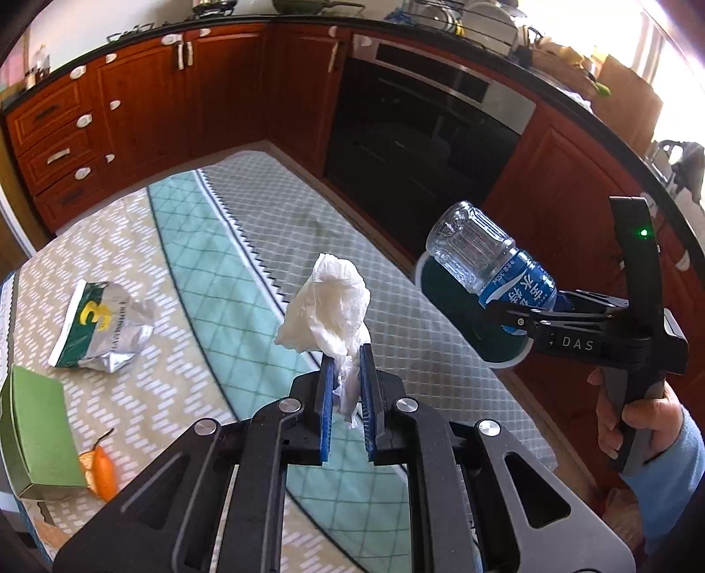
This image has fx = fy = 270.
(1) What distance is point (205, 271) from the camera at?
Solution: 25.6 cm.
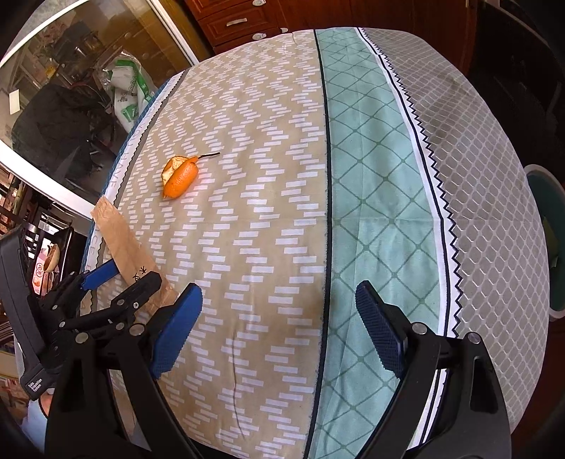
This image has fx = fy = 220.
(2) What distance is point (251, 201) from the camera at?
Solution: 17.6 cm.
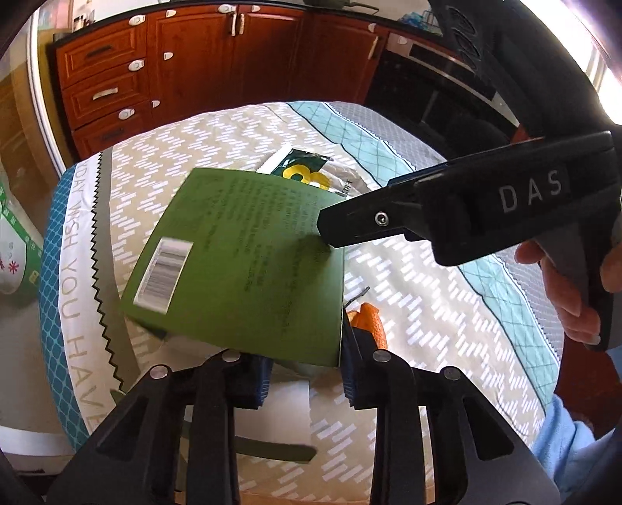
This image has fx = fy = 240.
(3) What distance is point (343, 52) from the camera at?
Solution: 80.6 cm.
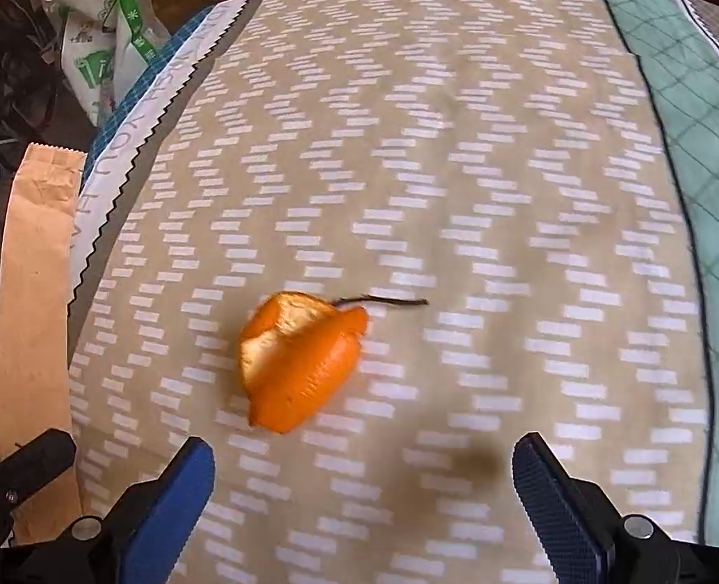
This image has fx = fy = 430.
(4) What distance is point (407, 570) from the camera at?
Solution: 11.0 cm.
